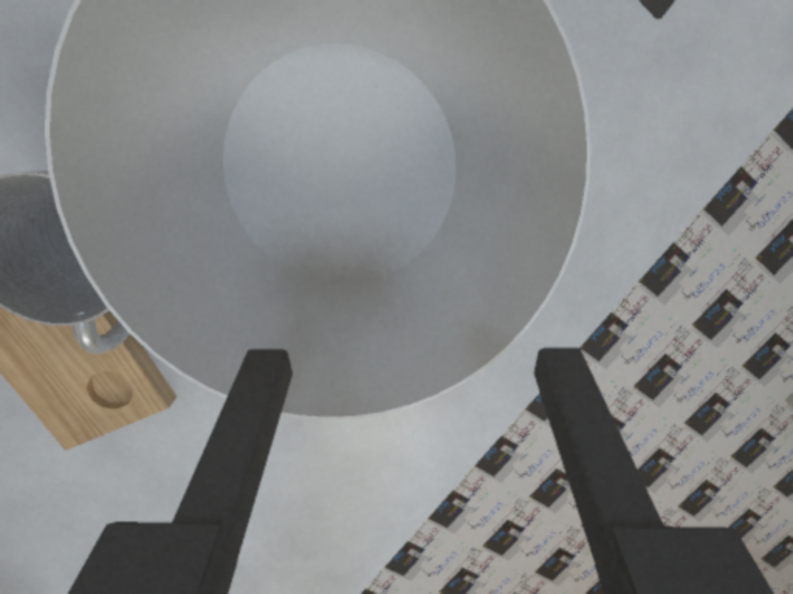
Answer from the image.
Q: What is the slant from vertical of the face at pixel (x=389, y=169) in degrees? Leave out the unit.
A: 90
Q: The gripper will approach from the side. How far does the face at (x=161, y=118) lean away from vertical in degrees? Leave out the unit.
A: 12
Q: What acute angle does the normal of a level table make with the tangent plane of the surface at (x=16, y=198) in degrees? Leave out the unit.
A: 1
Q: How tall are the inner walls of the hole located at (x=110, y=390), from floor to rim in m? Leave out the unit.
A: 0.007
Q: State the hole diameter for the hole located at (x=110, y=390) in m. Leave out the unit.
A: 0.029
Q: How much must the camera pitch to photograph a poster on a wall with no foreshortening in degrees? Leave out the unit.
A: 70
